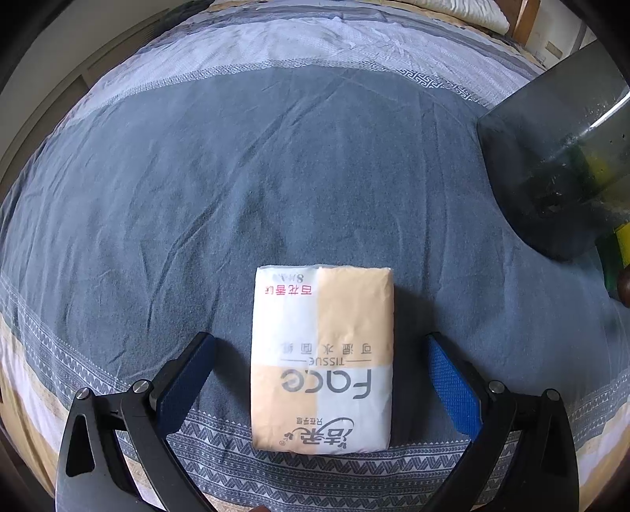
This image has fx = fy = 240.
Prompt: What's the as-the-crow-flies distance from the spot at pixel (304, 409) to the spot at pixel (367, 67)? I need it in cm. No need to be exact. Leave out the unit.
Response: 27

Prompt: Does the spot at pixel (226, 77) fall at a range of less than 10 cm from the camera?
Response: No

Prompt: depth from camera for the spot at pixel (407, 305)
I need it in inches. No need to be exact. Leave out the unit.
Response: 4

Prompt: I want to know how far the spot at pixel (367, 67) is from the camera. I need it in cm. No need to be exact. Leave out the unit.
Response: 18

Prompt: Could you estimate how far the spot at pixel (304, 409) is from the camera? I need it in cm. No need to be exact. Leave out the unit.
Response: 7

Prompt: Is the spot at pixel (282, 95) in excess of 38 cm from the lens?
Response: No

